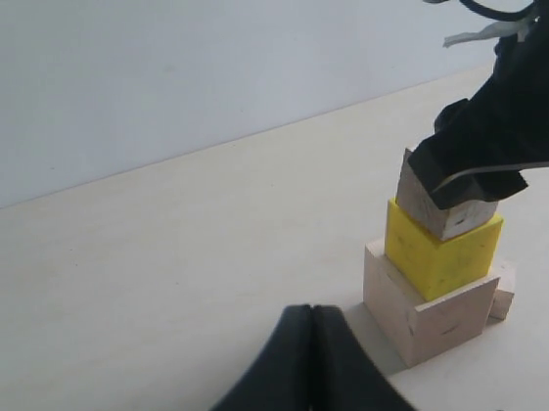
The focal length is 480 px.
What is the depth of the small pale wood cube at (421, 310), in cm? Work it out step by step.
Actual span ≈ 10.9 cm
Edge pixels: (363, 292), (482, 330)
Apparent span = √((482 - 363)² + (330 - 292)²) = 125 px
Distance from the camera = focal length · actual span / apparent span = 480 · 10.9 / 125 = 41.9 cm
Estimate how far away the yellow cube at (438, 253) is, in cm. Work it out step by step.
Actual span ≈ 8.2 cm
Edge pixels: (385, 246), (491, 261)
Apparent span = √((491 - 385)² + (261 - 246)²) = 107 px
Distance from the camera = focal length · actual span / apparent span = 480 · 8.2 / 107 = 36.8 cm
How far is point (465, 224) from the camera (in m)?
0.325
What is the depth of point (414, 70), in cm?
77.1
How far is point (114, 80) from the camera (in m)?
0.578
